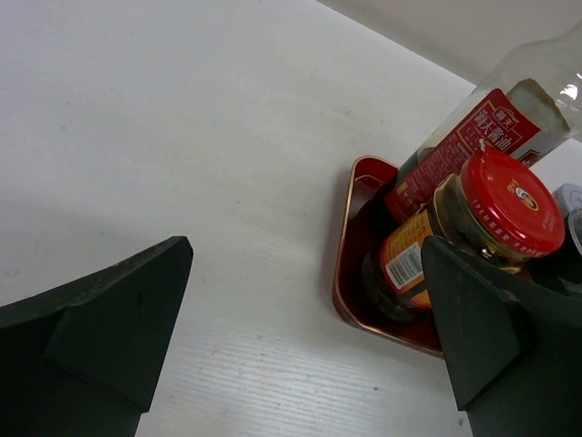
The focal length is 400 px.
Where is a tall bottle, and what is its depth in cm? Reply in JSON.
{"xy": [534, 101], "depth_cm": 22.2}
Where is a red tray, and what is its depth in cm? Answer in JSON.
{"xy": [370, 170], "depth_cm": 36.6}
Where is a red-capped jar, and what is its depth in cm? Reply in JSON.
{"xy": [494, 210], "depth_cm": 19.2}
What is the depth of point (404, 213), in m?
0.310
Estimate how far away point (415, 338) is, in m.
0.289
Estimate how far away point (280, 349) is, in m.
0.249
